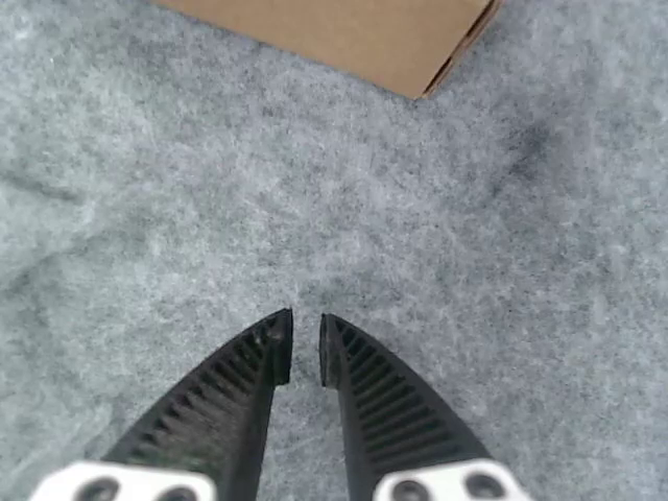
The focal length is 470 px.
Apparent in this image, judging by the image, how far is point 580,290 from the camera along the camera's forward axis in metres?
0.153

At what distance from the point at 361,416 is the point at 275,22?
11.1 centimetres

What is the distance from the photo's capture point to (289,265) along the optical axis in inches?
5.61

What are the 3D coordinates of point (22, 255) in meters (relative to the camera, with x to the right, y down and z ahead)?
(-0.090, 0.001, 0.132)

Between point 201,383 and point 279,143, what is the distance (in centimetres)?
7.8

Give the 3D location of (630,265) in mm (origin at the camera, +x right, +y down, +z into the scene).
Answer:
(94, 5, 155)

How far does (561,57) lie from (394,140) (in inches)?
2.54

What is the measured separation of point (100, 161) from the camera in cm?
13.7

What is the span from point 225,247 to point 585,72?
132 mm

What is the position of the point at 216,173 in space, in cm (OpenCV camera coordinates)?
(-3.8, -2.3, 14.2)

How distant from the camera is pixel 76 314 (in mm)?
133

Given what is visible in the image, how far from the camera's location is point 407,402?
0.097m

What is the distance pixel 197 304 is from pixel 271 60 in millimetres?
78

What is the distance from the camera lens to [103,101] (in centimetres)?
13.9

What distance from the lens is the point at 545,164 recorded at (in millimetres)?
155

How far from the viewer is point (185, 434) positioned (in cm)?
8.5

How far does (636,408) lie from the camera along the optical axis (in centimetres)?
15.2

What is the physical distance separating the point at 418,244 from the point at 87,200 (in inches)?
3.88
